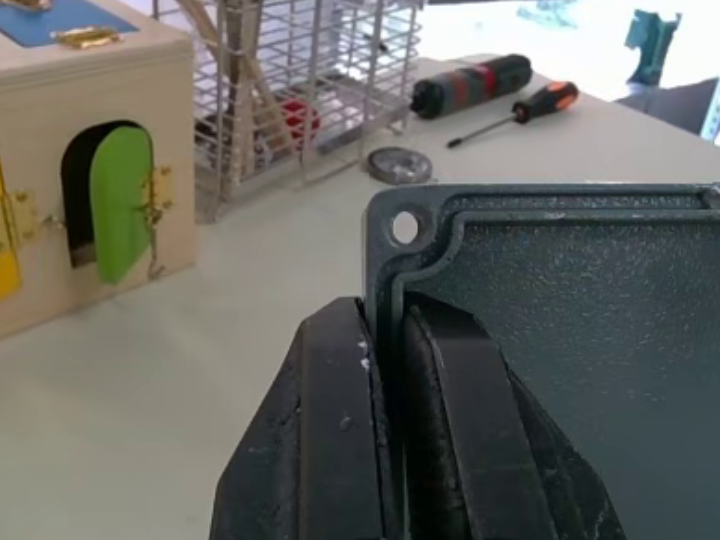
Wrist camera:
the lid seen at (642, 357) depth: 11 cm.
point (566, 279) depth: 11 cm.
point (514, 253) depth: 11 cm.
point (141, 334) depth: 36 cm.
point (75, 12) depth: 35 cm.
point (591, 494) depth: 7 cm.
